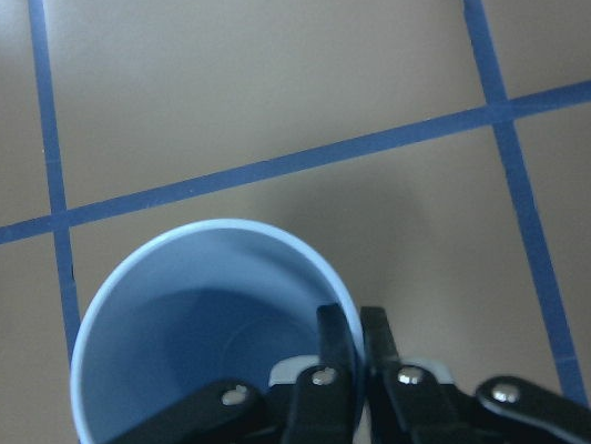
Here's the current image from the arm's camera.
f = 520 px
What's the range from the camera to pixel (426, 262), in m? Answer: ~0.241 m
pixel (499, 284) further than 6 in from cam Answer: yes
